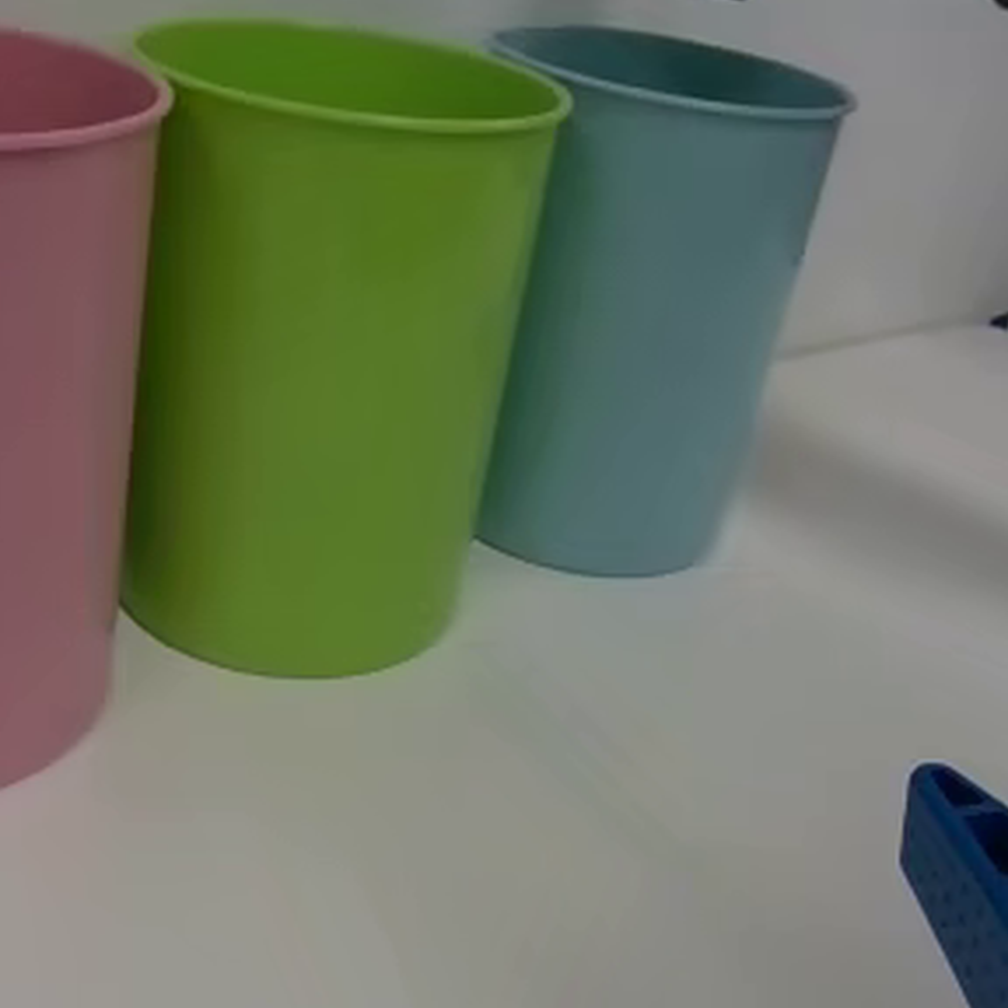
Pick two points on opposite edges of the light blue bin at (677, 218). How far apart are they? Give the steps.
True size ≈ 25.0 cm
Edge pixels: (659, 570), (674, 39)
Apparent size = sqrt((674 - 659)^2 + (570 - 39)^2) = 531 px
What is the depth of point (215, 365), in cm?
46.9
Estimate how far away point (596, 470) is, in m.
0.594
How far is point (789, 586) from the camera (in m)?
0.636
